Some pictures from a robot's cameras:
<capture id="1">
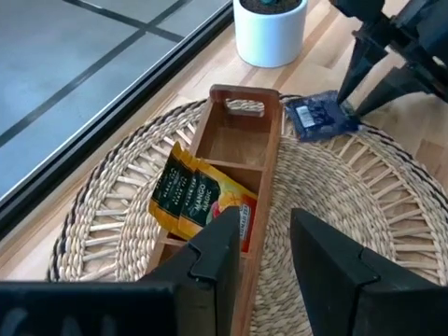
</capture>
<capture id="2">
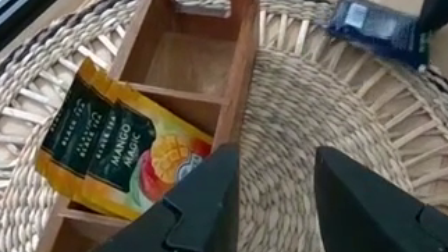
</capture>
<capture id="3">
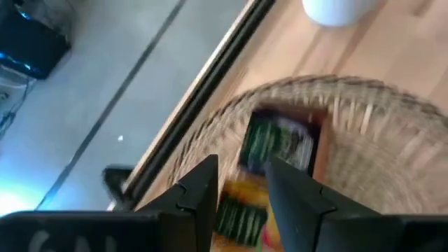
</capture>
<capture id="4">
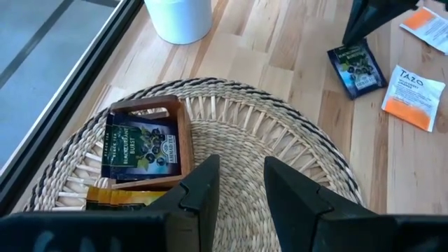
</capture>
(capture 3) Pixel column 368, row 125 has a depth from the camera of 0.244 m.
